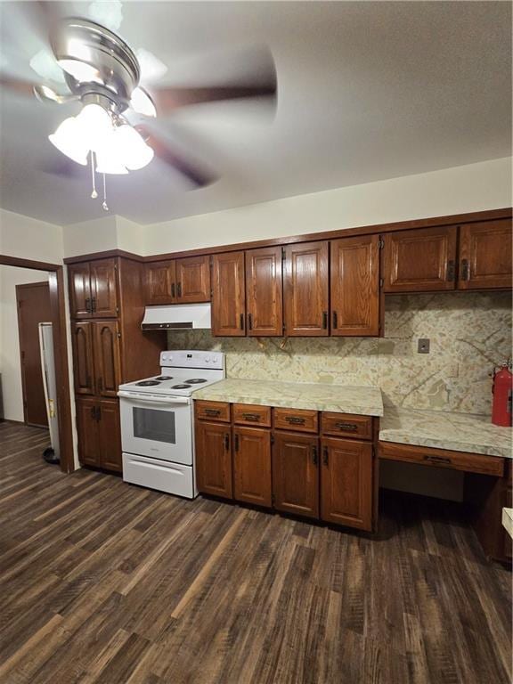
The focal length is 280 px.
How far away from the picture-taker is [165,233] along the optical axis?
9.52 ft

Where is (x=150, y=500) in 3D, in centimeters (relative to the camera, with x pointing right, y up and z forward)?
(-91, -135, 240)

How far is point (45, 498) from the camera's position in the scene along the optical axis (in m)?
2.47

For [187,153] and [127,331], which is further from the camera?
[127,331]

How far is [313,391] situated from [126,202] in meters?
2.22

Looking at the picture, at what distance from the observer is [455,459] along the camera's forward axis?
1716 mm

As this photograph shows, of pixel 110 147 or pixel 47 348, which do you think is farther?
pixel 47 348

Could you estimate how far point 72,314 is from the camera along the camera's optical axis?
2906mm

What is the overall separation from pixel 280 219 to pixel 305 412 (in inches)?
63.9

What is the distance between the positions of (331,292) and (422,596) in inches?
74.9

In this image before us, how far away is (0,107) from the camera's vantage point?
1.28 metres

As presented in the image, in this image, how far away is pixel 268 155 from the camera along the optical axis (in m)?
1.76

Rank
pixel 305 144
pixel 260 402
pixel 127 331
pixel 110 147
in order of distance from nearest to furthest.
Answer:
pixel 110 147 → pixel 305 144 → pixel 260 402 → pixel 127 331

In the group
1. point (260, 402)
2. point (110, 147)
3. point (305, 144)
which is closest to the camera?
point (110, 147)

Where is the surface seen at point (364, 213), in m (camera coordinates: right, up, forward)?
(0.84, 1.00, 2.19)

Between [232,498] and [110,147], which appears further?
[232,498]

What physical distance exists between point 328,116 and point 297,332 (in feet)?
4.51

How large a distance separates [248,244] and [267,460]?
1.74m

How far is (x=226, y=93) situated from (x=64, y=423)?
3163 mm

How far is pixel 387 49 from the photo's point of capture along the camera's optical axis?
1.09 m

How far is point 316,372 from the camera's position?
2543 mm

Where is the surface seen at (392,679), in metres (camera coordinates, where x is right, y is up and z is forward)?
(0.57, -1.41, 1.18)

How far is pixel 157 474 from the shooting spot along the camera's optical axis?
97.7 inches
